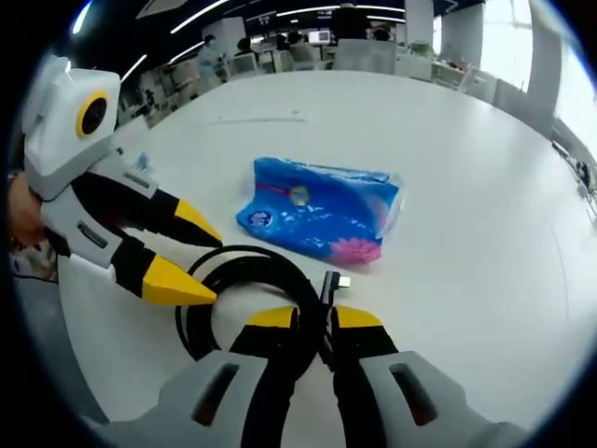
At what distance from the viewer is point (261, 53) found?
7.971 feet

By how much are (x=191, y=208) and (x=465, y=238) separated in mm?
245

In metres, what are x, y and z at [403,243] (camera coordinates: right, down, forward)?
(0.080, 0.022, 0.154)

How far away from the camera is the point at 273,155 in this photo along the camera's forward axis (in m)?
0.257

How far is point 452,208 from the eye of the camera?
0.555 feet

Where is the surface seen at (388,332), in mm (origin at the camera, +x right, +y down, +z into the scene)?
(54, 79, 111)

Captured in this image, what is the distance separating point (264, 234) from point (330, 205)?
6.3 cm

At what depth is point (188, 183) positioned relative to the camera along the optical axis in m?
0.245

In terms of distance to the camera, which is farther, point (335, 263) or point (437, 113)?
point (437, 113)

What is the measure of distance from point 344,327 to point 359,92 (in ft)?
1.686

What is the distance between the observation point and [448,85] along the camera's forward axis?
1467mm

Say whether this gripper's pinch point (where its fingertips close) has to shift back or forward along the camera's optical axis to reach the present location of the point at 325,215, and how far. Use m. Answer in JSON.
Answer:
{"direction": "forward", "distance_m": 0.042}

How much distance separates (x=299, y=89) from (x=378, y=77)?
13.39 inches

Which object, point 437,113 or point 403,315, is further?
point 437,113

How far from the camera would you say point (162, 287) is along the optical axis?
79mm

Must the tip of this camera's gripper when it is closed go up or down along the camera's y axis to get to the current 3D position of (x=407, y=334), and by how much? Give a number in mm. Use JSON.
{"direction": "down", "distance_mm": 26}

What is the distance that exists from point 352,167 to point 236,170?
0.148 meters

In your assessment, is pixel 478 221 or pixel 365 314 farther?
pixel 478 221

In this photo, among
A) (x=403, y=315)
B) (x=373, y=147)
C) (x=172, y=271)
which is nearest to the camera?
(x=172, y=271)

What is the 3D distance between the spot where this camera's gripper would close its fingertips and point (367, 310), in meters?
0.031

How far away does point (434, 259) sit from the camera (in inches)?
5.48

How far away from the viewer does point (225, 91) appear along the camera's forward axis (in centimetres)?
67.6

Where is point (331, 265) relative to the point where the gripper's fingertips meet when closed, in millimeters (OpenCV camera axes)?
(6, -18, 21)

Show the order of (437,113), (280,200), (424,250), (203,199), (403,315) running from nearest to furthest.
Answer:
(403,315) < (424,250) < (280,200) < (203,199) < (437,113)

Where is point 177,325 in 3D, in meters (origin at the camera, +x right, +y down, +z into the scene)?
(-0.099, 0.081, 0.106)

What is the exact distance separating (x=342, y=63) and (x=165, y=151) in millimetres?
1345

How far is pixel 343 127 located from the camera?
291 mm
